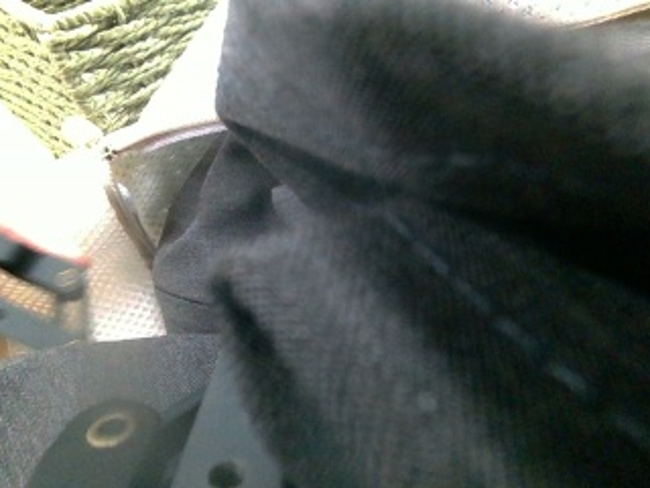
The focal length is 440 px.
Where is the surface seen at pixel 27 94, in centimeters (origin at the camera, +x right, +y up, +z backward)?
(-17.8, 9.0, -25.2)

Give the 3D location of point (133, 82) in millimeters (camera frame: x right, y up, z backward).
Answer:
(-78, 66, -174)

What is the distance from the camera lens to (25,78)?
22.5 cm

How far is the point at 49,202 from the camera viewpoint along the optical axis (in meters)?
0.268

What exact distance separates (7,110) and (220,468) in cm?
42.4

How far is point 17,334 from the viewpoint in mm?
126

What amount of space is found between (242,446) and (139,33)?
0.541ft

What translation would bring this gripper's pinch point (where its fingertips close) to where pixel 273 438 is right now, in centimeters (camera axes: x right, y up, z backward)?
(-0.9, -1.9, 5.5)

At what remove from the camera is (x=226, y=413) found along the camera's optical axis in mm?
60

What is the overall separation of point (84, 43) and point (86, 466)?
0.153 m

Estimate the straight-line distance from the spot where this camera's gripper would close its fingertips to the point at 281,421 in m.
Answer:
0.057

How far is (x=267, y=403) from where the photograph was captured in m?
0.061

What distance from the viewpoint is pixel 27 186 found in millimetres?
285

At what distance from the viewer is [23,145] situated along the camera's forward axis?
12.55 inches

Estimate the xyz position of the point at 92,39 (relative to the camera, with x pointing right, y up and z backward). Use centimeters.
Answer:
(-8.5, 7.4, -15.5)

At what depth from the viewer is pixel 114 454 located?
5.4 centimetres

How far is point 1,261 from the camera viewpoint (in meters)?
0.125

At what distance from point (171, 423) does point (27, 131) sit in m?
0.365

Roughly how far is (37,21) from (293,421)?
0.168m
